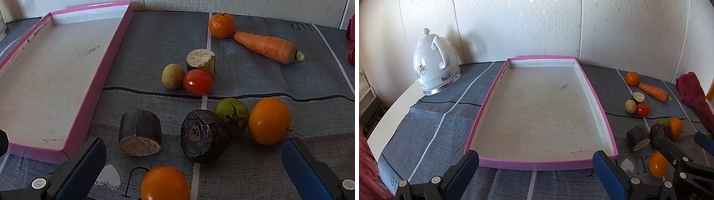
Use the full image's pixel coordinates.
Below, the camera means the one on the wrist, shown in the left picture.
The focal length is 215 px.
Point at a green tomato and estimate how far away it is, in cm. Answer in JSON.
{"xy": [230, 112], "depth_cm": 16.8}
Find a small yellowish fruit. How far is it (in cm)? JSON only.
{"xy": [172, 75], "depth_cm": 21.8}
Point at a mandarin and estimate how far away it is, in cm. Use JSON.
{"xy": [222, 25], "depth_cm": 29.1}
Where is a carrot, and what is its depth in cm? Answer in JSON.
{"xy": [265, 47], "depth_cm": 26.2}
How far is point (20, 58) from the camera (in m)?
0.272
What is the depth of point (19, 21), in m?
0.420
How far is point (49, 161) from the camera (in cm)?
14.6
